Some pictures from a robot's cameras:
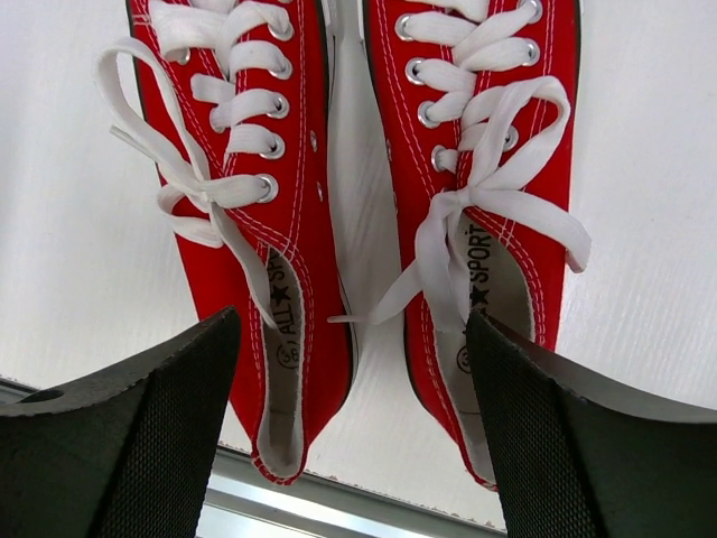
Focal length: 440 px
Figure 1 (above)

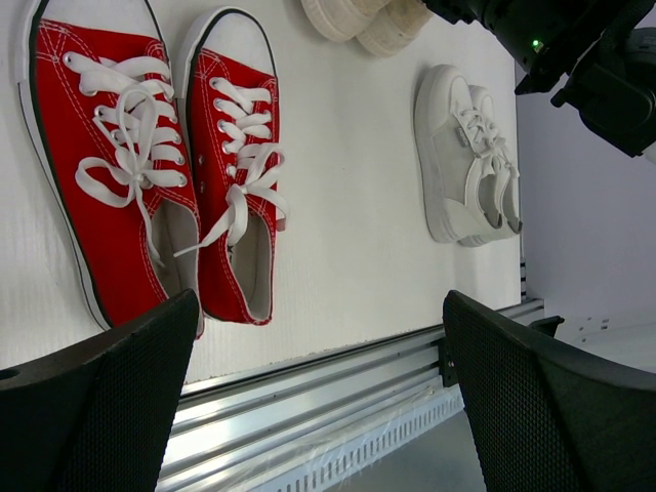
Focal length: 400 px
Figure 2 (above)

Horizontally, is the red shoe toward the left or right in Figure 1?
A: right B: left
A
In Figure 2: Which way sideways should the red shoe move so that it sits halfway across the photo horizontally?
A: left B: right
B
